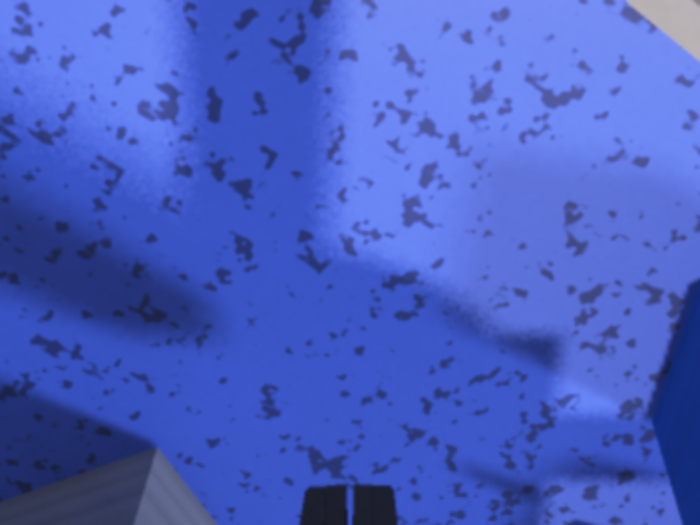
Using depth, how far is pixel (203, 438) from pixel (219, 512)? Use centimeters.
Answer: Looks like 1.3 centimeters.
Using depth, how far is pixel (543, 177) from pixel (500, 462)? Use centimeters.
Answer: Looks like 4.2 centimeters.
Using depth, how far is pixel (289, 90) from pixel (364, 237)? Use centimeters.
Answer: Looks like 1.9 centimeters.
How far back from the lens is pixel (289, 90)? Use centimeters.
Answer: Around 10.4 centimeters.
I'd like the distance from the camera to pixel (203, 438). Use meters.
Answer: I'd say 0.131 meters.
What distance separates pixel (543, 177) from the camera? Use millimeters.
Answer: 108 millimeters or so.
